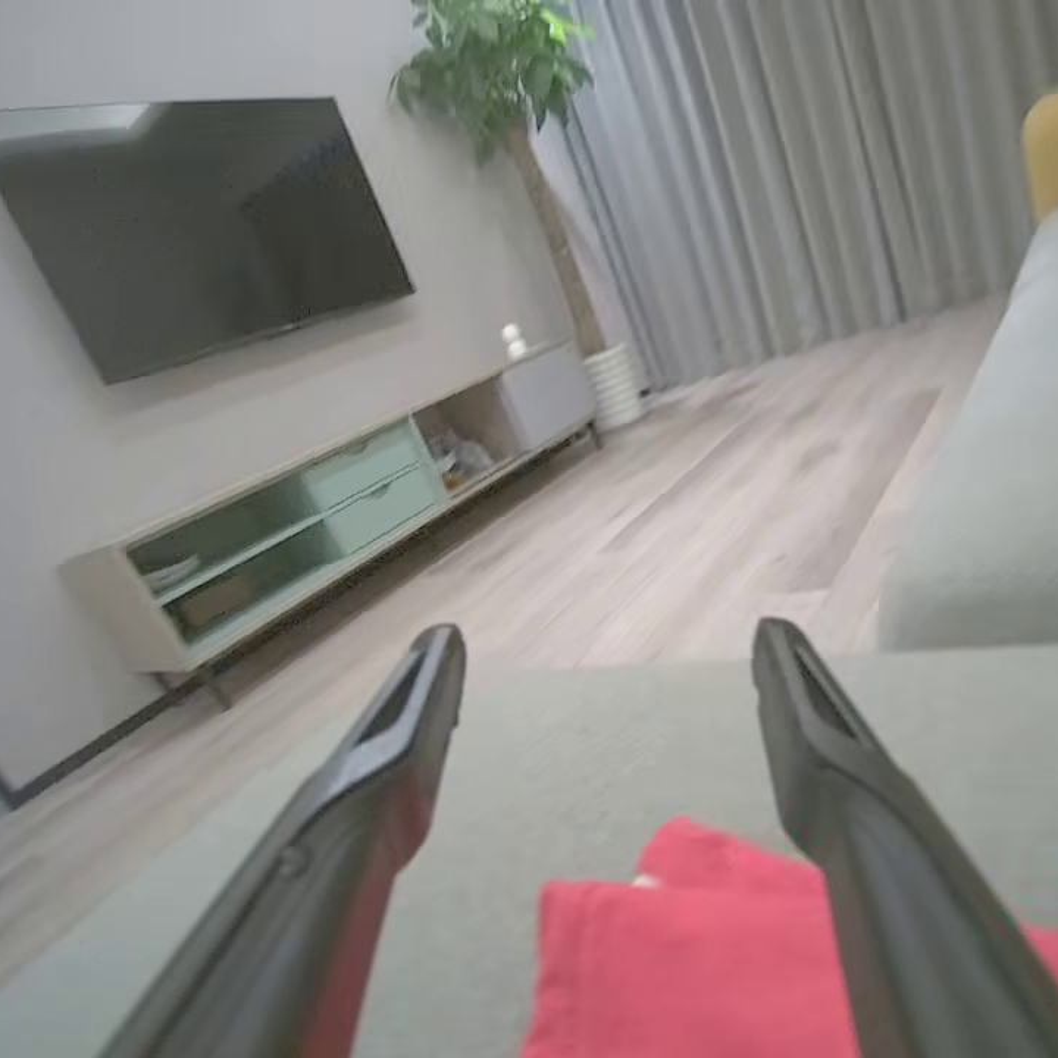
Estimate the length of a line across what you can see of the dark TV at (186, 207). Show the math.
Actual size ~ 71.4 cm
Opposite edges: (155, 104), (229, 345)
Apparent size = sqrt((229 - 155)**2 + (345 - 104)**2) = 252 px
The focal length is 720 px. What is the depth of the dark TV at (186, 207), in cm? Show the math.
Depth = focal length * actual size / apparent size = 720 * 71.4 / 252 = 204.0 cm
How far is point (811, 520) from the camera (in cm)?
155.6
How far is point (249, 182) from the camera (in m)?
2.251
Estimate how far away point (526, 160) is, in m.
3.095
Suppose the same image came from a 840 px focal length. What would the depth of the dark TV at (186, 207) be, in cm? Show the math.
Depth = focal length * actual size / apparent size = 840 * 71.4 / 252 = 238.0 cm
